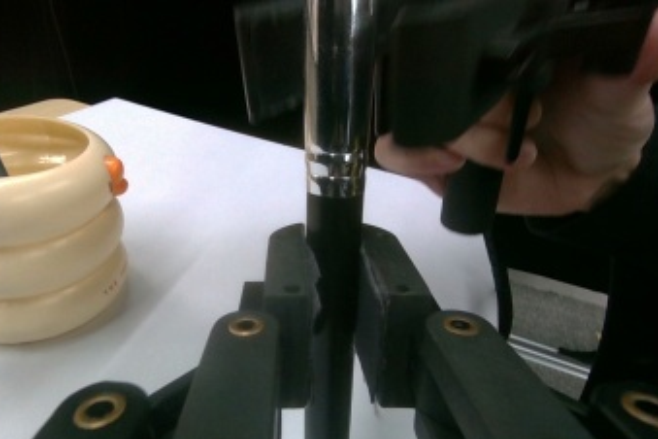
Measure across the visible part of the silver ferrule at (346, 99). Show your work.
Actual size ≈ 1.1 cm
Opposite edges: (305, 99), (369, 99)
Apparent size = 369 − 305 = 64 px
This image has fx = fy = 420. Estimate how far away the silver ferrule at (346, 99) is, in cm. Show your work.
Depth = focal length × actual size / apparent size = 420 × 1.1 / 64 = 7.2 cm
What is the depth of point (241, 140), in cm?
51.0
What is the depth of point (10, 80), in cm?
120.2
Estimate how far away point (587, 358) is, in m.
1.264
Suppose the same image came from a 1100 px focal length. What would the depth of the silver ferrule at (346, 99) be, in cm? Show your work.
Depth = focal length × actual size / apparent size = 1100 × 1.1 / 64 = 18.9 cm
